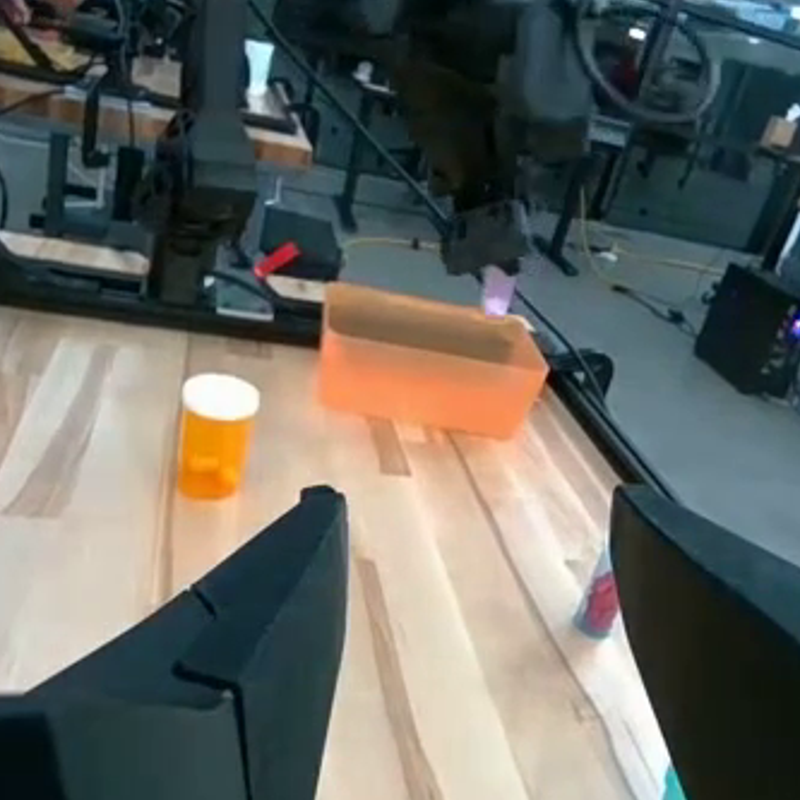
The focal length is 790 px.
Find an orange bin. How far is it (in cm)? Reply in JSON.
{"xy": [431, 363], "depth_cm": 59.8}
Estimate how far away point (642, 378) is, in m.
3.333
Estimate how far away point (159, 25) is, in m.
1.585
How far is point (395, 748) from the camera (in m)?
0.348
